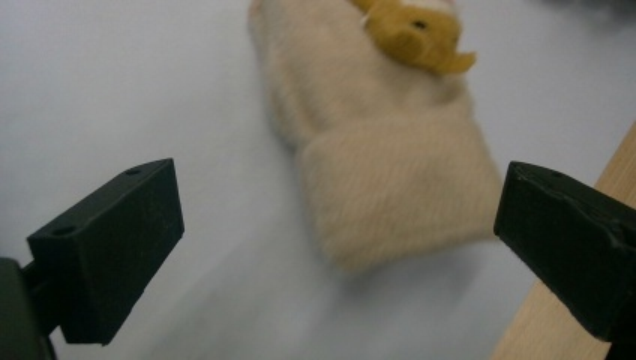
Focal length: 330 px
Q: Between the point at (488, 336) and the point at (525, 156), which is further from where the shot was taken?
A: the point at (525, 156)
Q: Need the camera-distance difference: the point at (66, 204) minus the point at (152, 266). Roughly is fine.
A: 66 mm
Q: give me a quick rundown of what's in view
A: A soft beige fabric item, possibly a glove or sock, lies on a pale surface with a mustard-colored animal-like decoration on it. Two dark gripper jaws come in from the left and right, and a light wood-colored strip runs along the lower right. The image is a bit blurry.
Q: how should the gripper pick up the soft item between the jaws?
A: Close gently on the folded cuff end, away from the small animal-like decoration, and lift slowly since the fabric will sag.
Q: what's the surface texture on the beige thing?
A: It looks fuzzy and knitted, with faint ribbing on the cuff.
Q: Depth to the glove at (390, 150), please. Roughly is fine.
A: 138 mm
